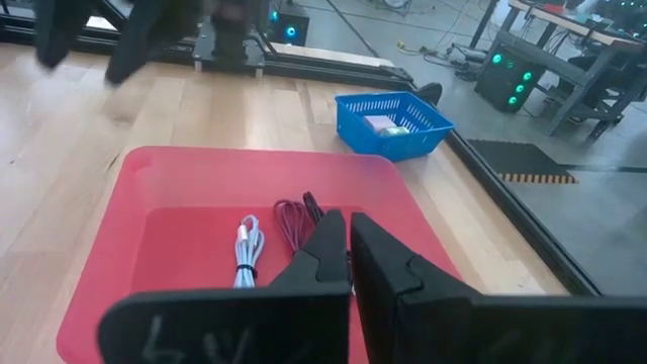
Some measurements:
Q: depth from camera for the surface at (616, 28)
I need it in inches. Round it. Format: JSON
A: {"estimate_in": 112}
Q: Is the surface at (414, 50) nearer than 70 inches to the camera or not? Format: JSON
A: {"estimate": false}
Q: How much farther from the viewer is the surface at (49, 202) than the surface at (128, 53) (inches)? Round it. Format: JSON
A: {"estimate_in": 3}
